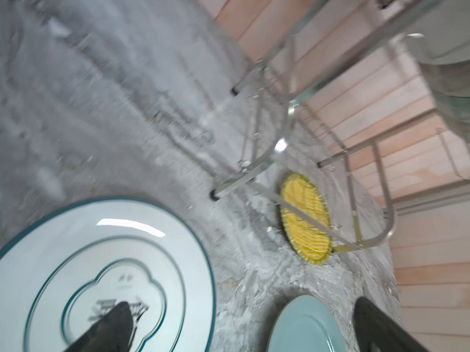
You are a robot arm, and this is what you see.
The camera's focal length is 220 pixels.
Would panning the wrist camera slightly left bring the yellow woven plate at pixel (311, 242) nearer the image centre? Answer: no
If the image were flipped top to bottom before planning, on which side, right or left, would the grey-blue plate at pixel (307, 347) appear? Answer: right
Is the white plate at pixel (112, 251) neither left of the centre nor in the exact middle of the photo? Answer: no
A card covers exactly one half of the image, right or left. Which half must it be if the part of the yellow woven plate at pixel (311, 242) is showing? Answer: left
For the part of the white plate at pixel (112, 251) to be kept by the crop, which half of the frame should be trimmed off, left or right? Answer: right
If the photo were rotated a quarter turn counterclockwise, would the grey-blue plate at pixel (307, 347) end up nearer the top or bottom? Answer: top
